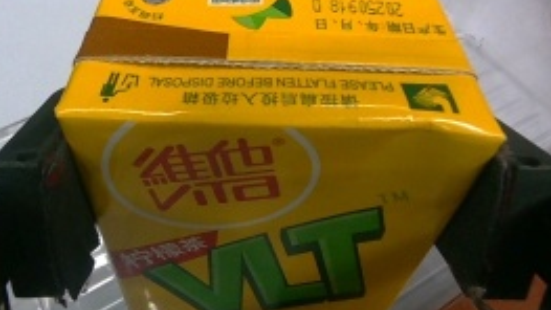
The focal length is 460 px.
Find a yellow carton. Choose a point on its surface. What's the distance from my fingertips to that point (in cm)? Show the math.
Where the fingertips would meet: pixel (250, 127), depth ≈ 11.4 cm
Yellow carton: pixel (281, 128), depth ≈ 7.0 cm
Forward = object depth - fingertip depth = 7.0 - 11.4 = -4.4 cm
Right of the fingertips ≈ 0.1 cm
Down from the fingertips ≈ -0.3 cm
Straight-line distance = sqrt(forward^2 + right^2 + down^2) = sqrt((-4.4)^2 + 0.1^2 + (-0.3)^2) = 4.4 cm
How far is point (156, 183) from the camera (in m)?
0.08
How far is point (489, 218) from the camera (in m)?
0.07
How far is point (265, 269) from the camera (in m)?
0.09
